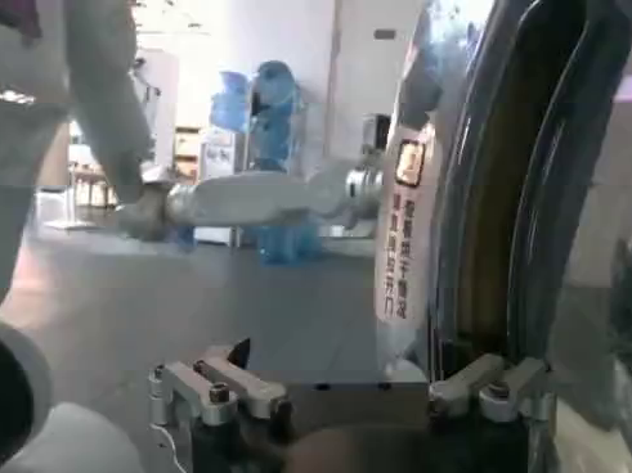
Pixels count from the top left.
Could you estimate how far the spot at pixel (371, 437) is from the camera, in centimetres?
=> about 12.6 centimetres
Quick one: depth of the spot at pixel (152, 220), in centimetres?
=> about 71.7 centimetres
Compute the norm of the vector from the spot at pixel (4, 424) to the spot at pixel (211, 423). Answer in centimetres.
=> about 29.3 centimetres
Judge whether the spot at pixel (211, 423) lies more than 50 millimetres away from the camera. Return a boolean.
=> true
